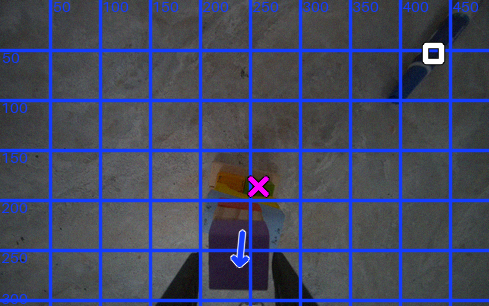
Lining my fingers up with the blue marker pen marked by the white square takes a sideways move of 20 cm to the right.
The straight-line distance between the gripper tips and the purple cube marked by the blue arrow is 1 cm.
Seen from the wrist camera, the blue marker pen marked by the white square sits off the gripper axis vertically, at 10 cm up.
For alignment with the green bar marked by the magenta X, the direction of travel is right.
